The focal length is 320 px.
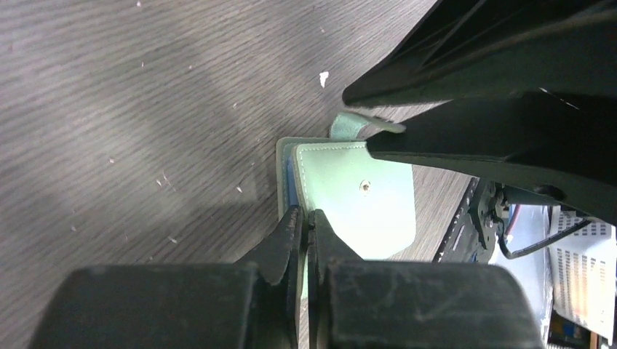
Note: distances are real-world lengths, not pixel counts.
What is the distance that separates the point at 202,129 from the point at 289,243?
2.38 inches

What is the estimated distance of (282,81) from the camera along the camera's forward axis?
0.510ft

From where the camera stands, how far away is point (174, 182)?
0.387 feet

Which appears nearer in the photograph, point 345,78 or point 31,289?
point 31,289

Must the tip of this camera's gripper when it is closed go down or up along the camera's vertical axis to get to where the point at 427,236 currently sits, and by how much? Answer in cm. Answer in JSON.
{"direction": "down", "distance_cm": 3.4}

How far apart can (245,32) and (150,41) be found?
0.143 feet

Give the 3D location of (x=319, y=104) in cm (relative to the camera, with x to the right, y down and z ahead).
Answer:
(0.6, -4.0, 17.4)

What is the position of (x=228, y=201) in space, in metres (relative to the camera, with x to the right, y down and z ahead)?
(-0.034, 0.011, 0.134)

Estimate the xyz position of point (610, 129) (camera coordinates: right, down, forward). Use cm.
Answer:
(10.1, -1.6, 10.4)

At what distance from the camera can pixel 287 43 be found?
0.158 meters

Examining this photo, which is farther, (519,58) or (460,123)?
(460,123)

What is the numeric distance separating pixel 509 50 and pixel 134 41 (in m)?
0.118

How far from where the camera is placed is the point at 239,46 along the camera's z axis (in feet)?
0.453

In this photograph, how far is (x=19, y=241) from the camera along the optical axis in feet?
0.286

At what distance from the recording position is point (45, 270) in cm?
9.1

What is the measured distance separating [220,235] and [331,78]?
0.108 metres

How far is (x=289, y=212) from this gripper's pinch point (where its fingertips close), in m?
0.018

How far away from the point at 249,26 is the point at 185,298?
0.137 metres

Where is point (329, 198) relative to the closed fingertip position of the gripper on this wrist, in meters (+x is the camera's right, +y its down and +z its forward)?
(0.013, -0.007, 0.004)

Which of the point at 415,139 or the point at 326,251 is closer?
the point at 326,251

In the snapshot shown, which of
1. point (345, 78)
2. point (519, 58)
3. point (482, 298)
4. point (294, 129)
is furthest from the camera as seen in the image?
point (345, 78)

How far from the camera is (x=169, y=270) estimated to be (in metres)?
0.034

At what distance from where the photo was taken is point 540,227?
22.97 inches

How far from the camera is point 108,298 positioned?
32 millimetres

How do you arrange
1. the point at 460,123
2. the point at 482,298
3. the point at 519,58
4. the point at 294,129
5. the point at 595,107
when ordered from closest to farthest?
the point at 482,298 → the point at 519,58 → the point at 595,107 → the point at 460,123 → the point at 294,129

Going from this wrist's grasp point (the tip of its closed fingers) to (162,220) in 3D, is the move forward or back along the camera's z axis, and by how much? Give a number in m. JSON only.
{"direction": "back", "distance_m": 0.035}

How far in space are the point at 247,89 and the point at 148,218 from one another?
68 millimetres
